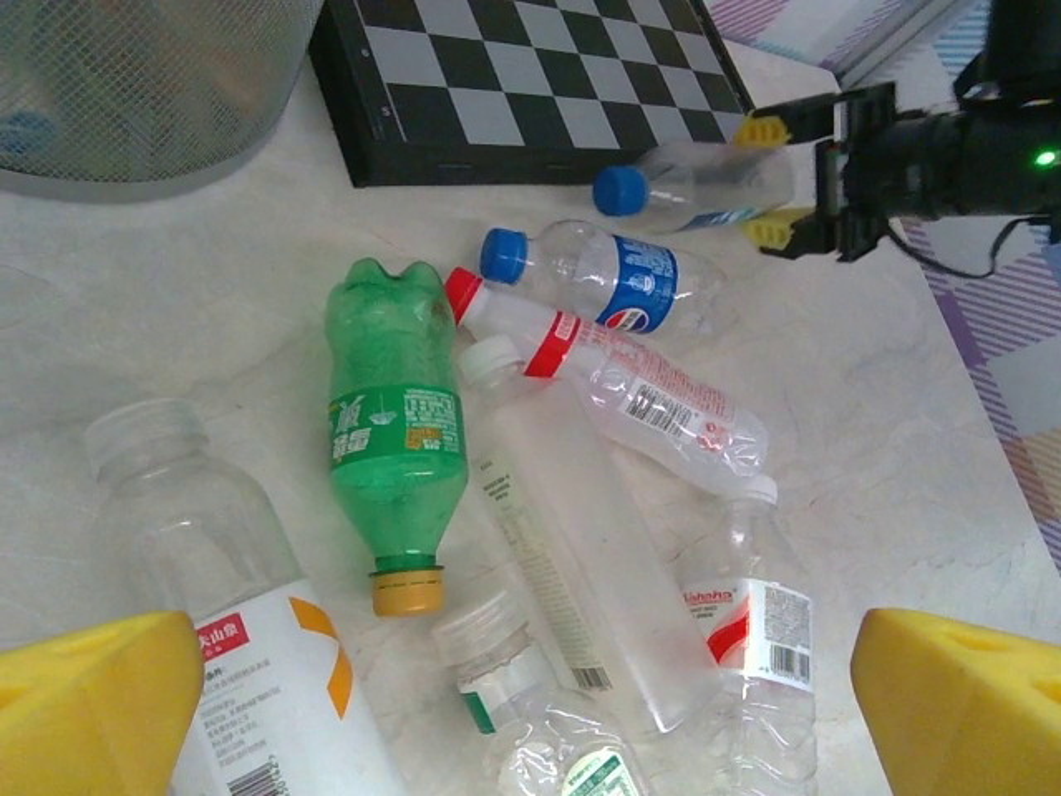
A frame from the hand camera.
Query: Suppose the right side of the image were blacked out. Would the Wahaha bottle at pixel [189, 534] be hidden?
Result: no
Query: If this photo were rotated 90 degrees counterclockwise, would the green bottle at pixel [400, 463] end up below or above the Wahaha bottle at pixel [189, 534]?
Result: above
